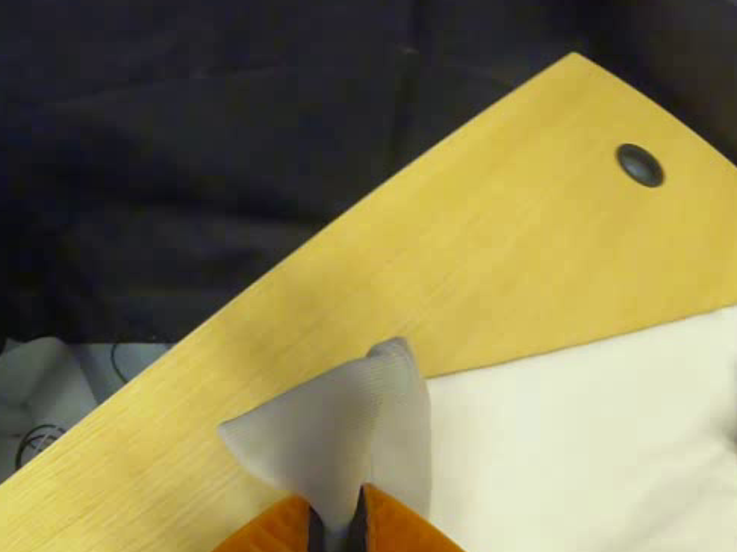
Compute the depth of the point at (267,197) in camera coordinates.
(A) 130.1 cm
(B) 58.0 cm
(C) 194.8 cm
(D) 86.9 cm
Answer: D
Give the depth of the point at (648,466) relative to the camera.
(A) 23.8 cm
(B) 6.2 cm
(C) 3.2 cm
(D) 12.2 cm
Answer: A
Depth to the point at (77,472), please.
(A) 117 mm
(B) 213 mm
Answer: B
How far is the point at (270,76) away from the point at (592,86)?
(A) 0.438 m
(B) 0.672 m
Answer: A
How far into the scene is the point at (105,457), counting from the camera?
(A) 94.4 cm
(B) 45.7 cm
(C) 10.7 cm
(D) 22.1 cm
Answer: D
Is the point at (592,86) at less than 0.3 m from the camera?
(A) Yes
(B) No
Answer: B
